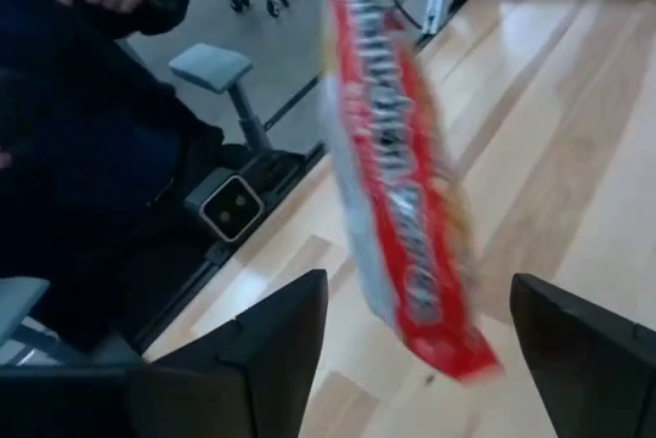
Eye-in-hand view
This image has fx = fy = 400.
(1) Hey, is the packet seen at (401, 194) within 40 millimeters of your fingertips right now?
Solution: Yes
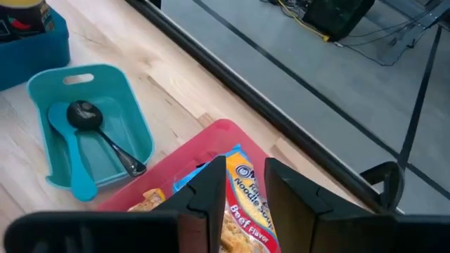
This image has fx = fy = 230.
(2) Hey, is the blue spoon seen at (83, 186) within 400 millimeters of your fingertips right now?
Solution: Yes
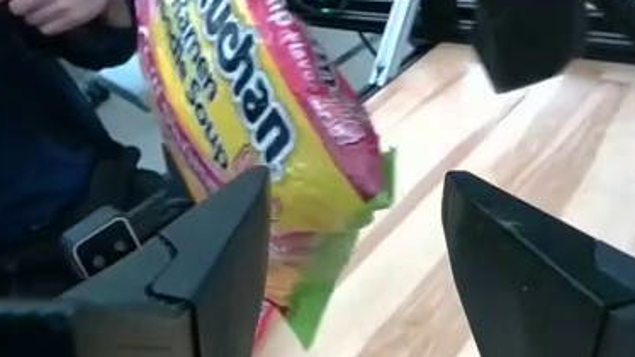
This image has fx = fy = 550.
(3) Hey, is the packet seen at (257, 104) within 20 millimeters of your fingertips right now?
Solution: No
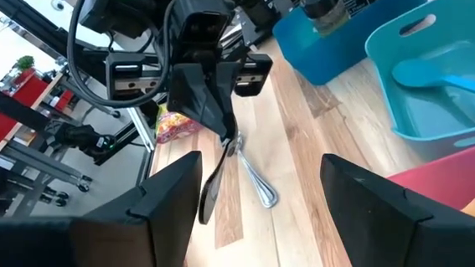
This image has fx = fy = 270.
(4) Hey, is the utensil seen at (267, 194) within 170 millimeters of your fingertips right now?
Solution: No
